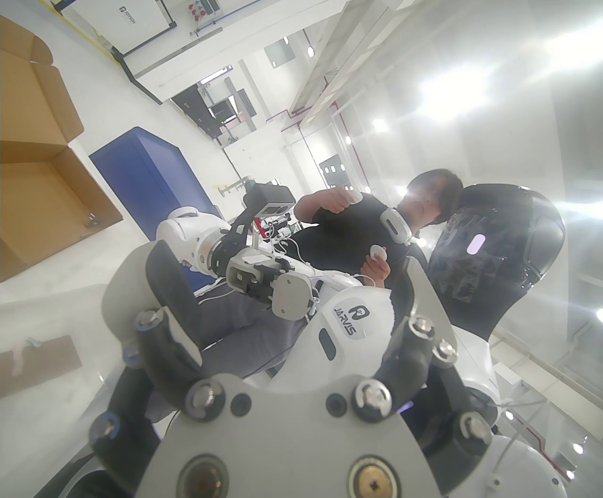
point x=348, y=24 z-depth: 423 cm.
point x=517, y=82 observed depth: 272 cm.
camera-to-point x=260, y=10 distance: 319 cm.
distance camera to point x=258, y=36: 362 cm.
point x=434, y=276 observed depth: 42 cm.
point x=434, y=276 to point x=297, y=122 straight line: 710 cm.
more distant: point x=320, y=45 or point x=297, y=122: Point x=297, y=122.
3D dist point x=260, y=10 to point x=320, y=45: 208 cm.
